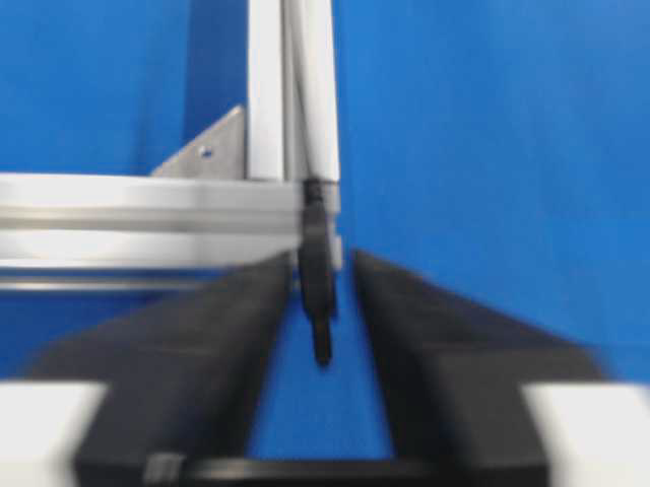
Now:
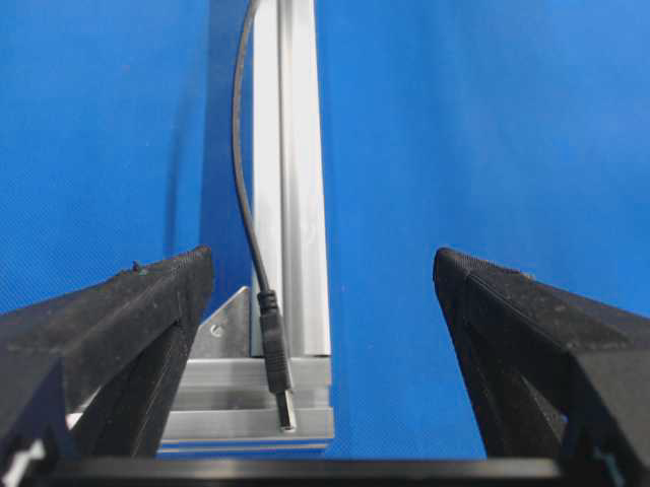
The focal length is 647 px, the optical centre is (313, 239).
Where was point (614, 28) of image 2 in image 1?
out of view
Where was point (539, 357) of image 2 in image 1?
on the gripper
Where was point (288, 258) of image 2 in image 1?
[290, 78]
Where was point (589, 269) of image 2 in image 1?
[624, 117]
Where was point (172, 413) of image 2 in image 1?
[154, 237]
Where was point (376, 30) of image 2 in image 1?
out of view
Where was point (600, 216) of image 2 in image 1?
[636, 64]
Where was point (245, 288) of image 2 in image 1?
[239, 110]
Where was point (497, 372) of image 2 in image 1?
on the gripper
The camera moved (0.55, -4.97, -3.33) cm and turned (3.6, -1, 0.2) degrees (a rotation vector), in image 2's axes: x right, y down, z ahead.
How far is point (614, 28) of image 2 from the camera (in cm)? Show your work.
In image 1: out of view, so can't triangulate
Estimated depth ≈ 38.9 cm
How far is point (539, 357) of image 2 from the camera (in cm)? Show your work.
In image 1: it moves with the camera, so can't triangulate
Estimated depth ≈ 9.1 cm
